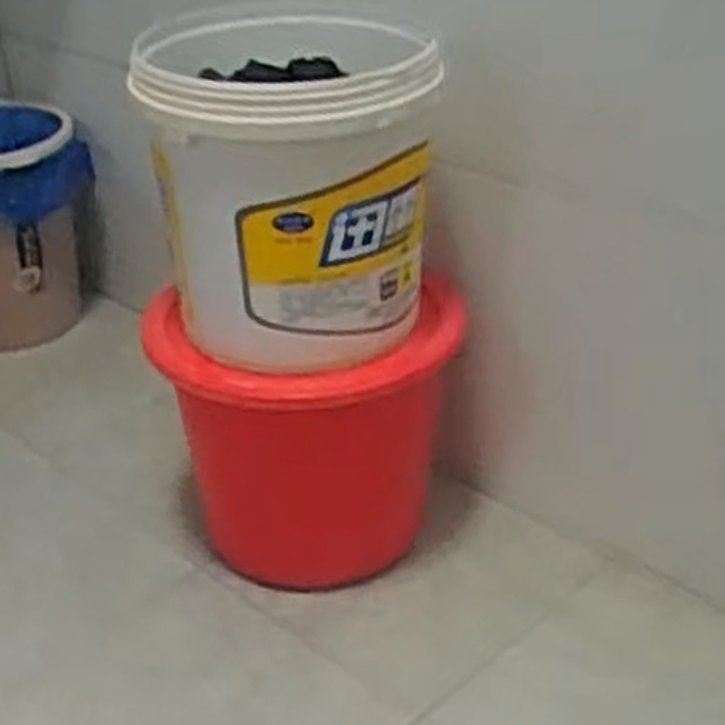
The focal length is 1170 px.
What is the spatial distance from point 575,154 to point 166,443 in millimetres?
679

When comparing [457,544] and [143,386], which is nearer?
[457,544]

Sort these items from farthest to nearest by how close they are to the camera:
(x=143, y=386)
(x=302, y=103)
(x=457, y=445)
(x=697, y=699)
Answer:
(x=143, y=386)
(x=457, y=445)
(x=697, y=699)
(x=302, y=103)

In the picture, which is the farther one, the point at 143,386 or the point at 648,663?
the point at 143,386

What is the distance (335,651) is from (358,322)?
32.2 cm

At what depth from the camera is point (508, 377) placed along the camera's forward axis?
1.314m

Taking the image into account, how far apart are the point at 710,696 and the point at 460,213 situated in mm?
538

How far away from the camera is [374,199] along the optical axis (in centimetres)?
103.1

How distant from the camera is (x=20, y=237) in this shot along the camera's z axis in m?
1.661

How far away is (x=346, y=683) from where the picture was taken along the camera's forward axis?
109.5cm

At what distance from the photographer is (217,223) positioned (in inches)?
41.61

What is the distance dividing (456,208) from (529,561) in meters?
0.381

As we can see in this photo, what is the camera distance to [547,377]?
50.67 inches

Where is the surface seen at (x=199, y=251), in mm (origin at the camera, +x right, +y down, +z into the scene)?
(-149, -101, 1081)

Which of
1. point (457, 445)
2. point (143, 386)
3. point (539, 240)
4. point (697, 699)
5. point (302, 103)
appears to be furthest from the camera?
point (143, 386)

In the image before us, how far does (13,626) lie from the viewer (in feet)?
3.873

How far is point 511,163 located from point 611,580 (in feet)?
1.454

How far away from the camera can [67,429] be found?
1634mm

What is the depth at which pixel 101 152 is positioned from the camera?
178.2 centimetres

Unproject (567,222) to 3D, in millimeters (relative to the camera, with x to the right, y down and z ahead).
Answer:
(200, -136, 1145)

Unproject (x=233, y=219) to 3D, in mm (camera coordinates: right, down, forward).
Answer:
(-114, -126, 1039)

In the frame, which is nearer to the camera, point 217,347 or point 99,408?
point 217,347

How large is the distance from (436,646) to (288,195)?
454mm
